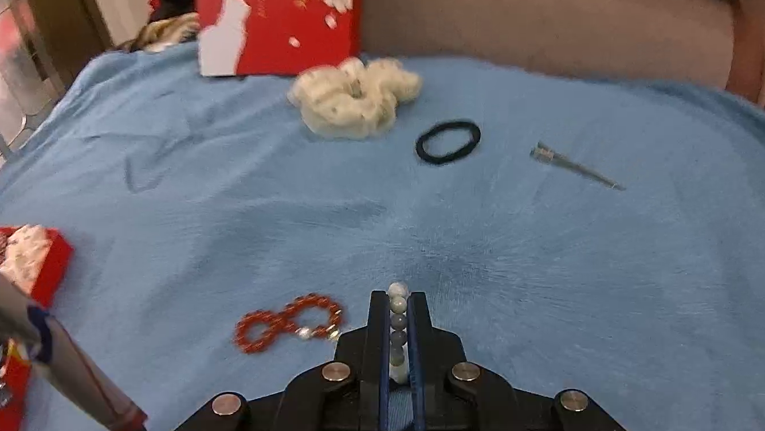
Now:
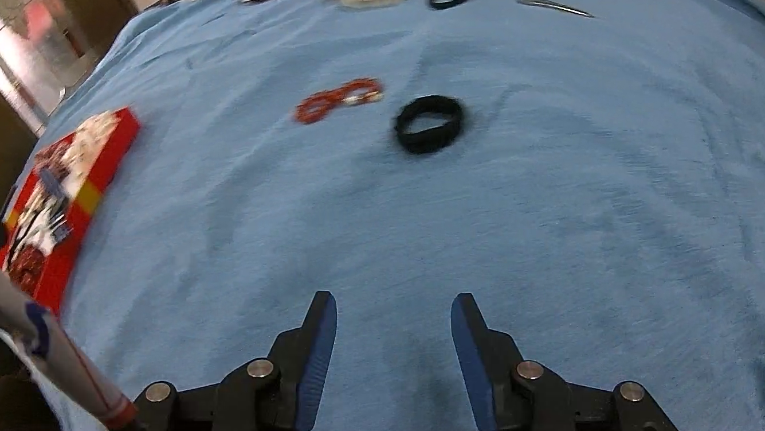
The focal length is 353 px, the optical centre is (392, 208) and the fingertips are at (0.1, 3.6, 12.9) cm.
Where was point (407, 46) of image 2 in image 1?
[380, 239]
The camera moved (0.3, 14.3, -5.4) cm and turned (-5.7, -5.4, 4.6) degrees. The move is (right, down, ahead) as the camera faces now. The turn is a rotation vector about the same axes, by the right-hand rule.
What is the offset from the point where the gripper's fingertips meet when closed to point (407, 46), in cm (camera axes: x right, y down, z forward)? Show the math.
In image 1: (380, 239)
Lens distortion: too large to triangulate
Depth ≈ 29.2 cm
Right of the camera ≈ 1.3 cm
Down from the camera ≈ -14.6 cm
From the fingertips = (right, down, depth) - fingertips = (1.3, -14.6, 29.2) - (0.1, 3.6, 12.9) = (1.2, -18.2, 16.3) cm
Between the fingers? no
